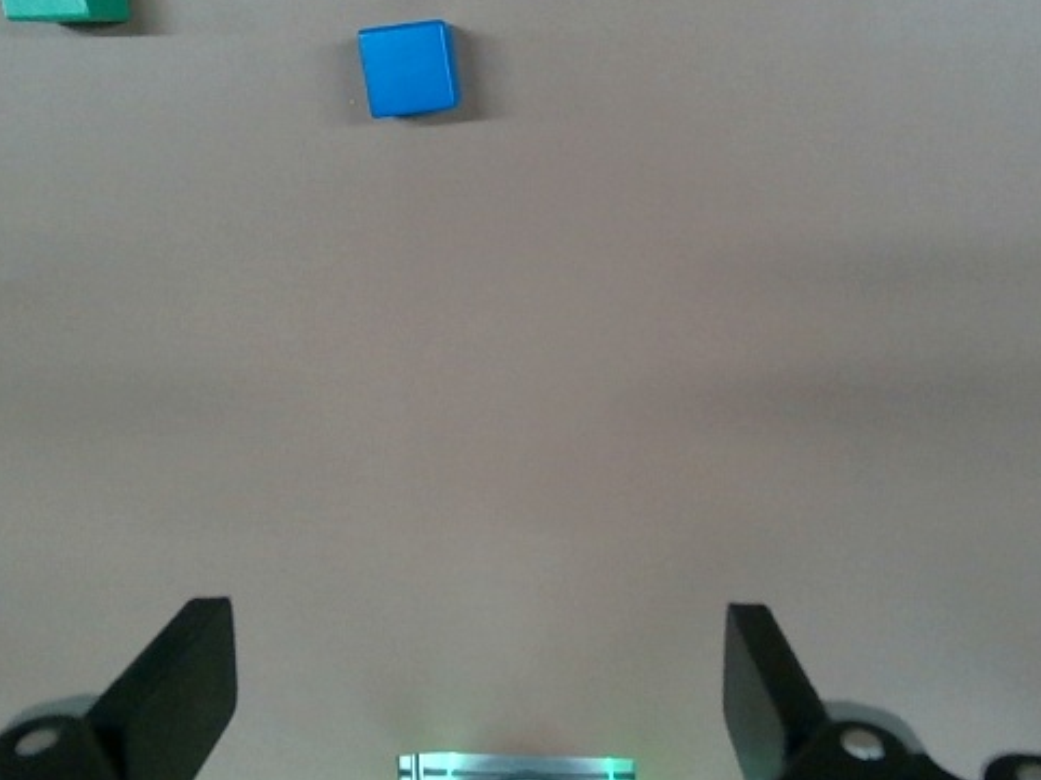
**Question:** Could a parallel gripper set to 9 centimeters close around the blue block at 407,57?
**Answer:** Yes

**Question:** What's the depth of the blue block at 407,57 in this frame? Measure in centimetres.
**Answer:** Roughly 47.6 centimeters

